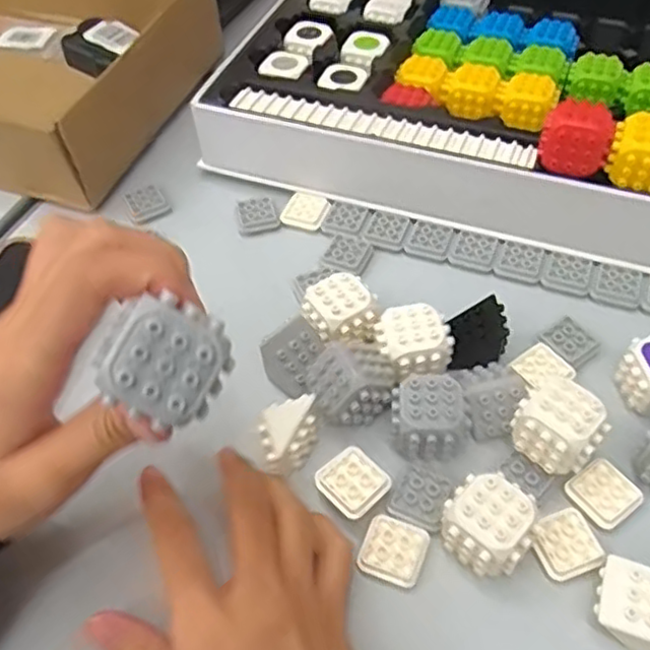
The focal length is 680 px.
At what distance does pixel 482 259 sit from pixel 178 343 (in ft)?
0.86

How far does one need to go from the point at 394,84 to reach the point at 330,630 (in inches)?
13.51

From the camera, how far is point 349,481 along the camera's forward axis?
31.6 cm

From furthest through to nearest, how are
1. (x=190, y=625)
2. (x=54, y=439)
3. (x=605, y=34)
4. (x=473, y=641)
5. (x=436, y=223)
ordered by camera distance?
(x=605, y=34) → (x=436, y=223) → (x=473, y=641) → (x=190, y=625) → (x=54, y=439)

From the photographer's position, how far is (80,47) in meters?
0.56

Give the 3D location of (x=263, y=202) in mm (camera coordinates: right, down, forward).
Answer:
(-41, -81, 449)

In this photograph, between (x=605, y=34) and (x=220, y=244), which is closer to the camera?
(x=220, y=244)

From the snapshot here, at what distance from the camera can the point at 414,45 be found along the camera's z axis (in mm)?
485

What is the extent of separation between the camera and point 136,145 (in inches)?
19.05

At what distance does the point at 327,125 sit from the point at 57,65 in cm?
27.4

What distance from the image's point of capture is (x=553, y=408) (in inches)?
12.02

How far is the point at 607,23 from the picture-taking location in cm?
54.4

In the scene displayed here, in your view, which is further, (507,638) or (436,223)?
(436,223)

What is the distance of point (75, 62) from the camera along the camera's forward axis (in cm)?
56.1

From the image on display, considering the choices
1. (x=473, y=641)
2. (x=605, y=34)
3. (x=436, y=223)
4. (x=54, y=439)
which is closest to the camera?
(x=54, y=439)

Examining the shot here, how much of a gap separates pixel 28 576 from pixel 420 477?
188 millimetres

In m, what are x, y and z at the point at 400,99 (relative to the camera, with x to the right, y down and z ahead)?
(0.050, -0.149, 0.449)

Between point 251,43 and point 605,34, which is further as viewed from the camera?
point 605,34

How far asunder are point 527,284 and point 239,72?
238 mm

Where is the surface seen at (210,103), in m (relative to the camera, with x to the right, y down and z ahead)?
(-0.074, -0.144, 0.440)

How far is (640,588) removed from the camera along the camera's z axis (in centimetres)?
27.6

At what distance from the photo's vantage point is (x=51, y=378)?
0.717ft

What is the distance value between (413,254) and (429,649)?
226mm
